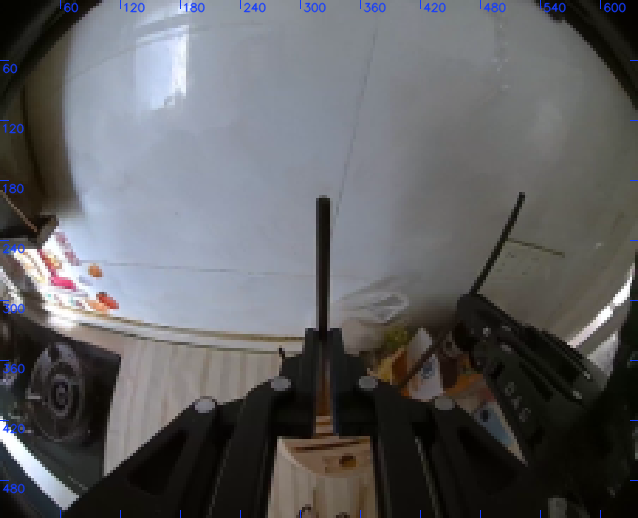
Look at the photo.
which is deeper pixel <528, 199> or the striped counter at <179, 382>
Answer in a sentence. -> It's the striped counter at <179, 382>.
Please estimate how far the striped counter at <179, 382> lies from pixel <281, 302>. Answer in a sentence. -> It comes to 268 millimeters.
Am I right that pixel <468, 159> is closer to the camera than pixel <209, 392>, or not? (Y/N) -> Y
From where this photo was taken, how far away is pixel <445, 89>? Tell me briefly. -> Somewhere near 152 millimeters.
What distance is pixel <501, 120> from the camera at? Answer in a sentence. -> It's 165 millimeters away.
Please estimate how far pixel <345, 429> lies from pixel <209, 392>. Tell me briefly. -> Looks like 413 millimeters.
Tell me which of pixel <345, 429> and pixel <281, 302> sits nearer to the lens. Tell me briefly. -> Pixel <345, 429>, I think.
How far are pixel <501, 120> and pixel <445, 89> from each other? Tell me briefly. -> Roughly 76 millimeters in a straight line.
